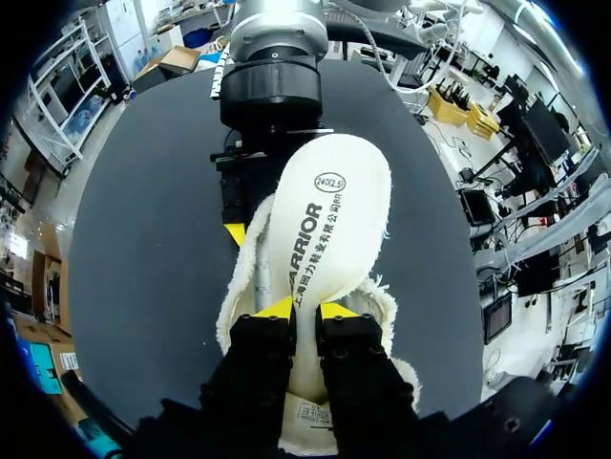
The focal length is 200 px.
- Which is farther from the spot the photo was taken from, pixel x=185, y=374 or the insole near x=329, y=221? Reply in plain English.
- Out of pixel x=185, y=374 and the insole near x=329, y=221, the one further from the camera is pixel x=185, y=374.
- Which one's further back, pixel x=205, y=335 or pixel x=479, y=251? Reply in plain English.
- Of pixel x=205, y=335 and pixel x=479, y=251, the one sitting further away is pixel x=479, y=251.
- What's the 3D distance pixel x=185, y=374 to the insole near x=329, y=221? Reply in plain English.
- The actual distance between pixel x=185, y=374 and the insole near x=329, y=221 is close to 22.6 cm.
